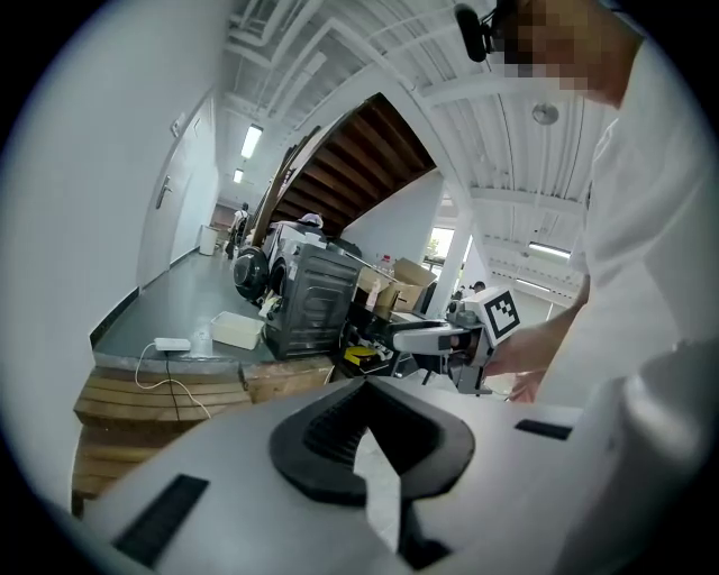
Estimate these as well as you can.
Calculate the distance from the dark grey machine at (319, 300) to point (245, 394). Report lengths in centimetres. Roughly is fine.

78 centimetres

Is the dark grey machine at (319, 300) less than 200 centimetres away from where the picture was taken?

Yes

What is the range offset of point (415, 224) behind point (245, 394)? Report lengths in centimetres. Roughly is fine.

133 centimetres

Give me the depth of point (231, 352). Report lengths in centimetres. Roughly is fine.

98 centimetres

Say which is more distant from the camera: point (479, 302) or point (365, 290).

Point (365, 290)

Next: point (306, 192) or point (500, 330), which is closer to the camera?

Point (500, 330)

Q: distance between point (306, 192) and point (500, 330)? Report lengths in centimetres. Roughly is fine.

265 centimetres

